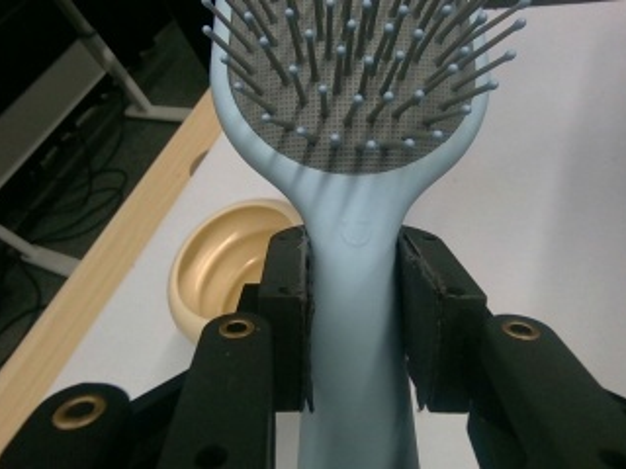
distance from camera to the surface at (478, 200) (cm) ... 33.9
the surface at (558, 86) z distance from camera (cm) ... 37.9
real distance the surface at (429, 278) to the surface at (6, 221) (cm) ... 209.4
depth to the surface at (429, 278) (cm) ... 7.8
the surface at (6, 221) depth (cm) ... 173.6
